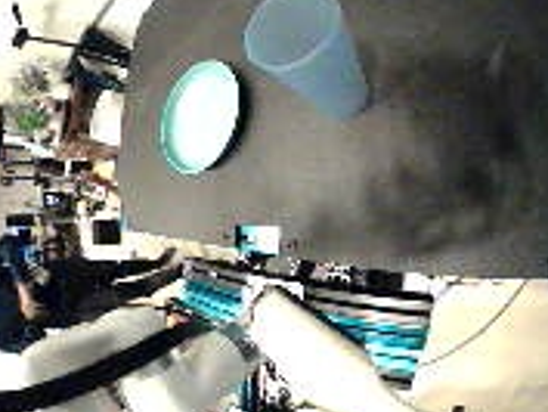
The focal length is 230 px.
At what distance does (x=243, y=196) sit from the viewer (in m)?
0.44

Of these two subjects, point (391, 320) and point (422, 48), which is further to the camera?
point (391, 320)

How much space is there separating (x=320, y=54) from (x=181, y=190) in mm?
463

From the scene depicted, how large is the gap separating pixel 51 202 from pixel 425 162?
5685 mm

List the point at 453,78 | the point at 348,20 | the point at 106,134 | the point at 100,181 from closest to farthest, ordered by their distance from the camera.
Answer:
the point at 453,78 → the point at 348,20 → the point at 106,134 → the point at 100,181

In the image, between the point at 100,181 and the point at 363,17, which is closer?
the point at 363,17

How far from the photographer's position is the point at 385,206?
0.999ft

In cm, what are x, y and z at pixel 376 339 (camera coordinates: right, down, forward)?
(19.4, 25.1, 39.5)

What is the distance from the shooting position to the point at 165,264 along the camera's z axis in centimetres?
196.3

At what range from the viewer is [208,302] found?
610 mm

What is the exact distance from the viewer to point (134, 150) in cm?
68.6

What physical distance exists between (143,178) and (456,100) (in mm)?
743

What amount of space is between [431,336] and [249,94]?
4.628 ft

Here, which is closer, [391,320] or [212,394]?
[212,394]

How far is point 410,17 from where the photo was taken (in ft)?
0.88

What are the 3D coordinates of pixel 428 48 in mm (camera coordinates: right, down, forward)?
(222, -222, 260)

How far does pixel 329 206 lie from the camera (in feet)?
1.14

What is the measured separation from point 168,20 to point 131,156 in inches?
18.99

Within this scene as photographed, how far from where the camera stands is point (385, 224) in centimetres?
30.4

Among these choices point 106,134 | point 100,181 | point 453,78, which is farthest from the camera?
point 100,181

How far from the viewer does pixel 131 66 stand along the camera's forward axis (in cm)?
74.8

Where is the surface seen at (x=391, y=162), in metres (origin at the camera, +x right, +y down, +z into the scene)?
(0.158, -0.058, 0.299)

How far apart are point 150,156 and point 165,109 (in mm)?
162
